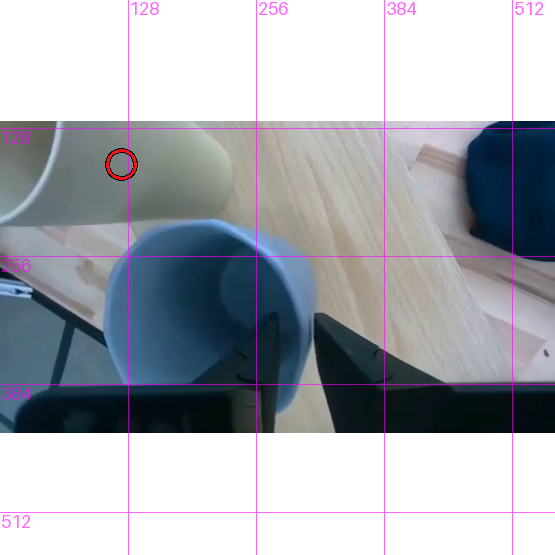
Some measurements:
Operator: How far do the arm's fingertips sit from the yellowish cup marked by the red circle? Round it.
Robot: about 9 centimetres
